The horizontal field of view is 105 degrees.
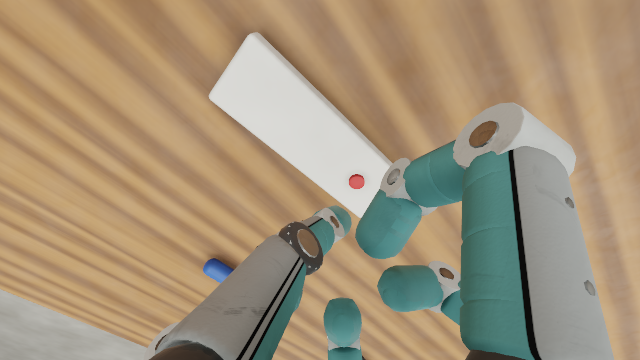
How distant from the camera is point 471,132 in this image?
63 mm

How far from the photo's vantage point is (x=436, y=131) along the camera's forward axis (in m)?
0.243

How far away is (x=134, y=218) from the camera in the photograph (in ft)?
1.096

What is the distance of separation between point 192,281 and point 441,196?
45.0cm

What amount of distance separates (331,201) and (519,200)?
0.841ft

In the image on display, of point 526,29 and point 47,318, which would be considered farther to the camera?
point 47,318

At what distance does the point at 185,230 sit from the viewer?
34.2cm

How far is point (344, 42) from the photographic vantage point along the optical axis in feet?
0.669

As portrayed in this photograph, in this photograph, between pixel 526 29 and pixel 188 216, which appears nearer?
pixel 526 29

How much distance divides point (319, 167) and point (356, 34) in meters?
0.119

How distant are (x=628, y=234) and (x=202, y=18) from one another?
522 mm

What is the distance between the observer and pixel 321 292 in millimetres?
409

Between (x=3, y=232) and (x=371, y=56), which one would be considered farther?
(x=3, y=232)

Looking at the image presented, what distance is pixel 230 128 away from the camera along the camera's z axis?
25.2cm

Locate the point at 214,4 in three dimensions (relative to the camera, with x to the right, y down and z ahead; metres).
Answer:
(-0.082, -0.137, 0.194)

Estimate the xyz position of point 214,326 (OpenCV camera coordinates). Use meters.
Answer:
(-0.019, 0.026, 0.044)

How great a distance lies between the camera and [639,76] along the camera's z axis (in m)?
0.206

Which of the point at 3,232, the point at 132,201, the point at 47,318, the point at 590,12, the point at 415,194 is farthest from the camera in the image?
the point at 47,318

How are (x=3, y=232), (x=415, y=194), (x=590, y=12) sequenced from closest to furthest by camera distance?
(x=415, y=194) → (x=590, y=12) → (x=3, y=232)

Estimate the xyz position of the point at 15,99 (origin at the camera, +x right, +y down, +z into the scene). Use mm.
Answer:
(-303, -80, 247)

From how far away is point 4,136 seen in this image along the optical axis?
0.272 m

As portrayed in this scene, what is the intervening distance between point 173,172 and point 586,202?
0.472 m

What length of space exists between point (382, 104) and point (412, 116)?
32mm
